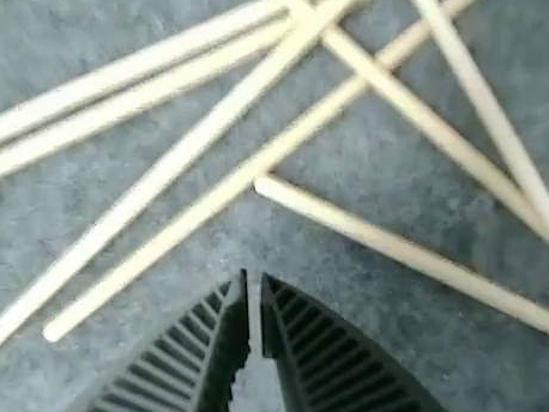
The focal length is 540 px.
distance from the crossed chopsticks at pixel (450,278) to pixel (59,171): 122 millimeters.
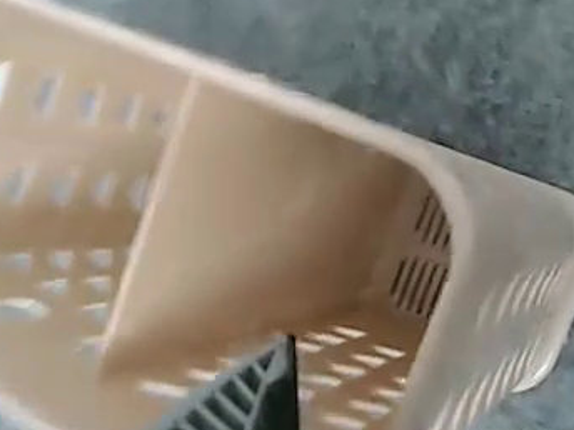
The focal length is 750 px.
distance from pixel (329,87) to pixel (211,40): 60 millimeters.
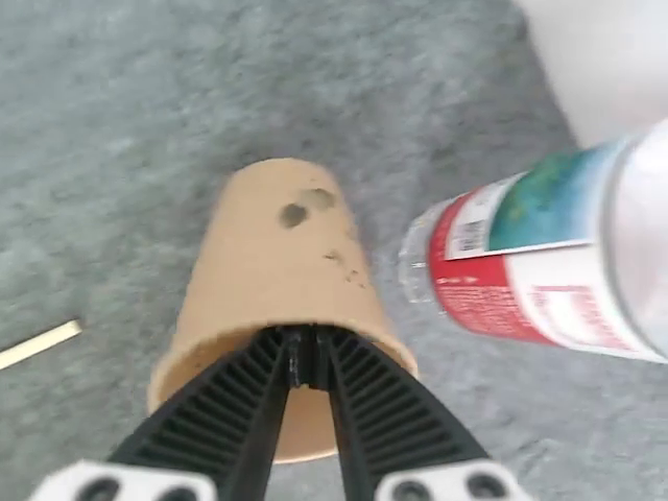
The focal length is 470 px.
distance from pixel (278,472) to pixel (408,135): 169 millimeters.
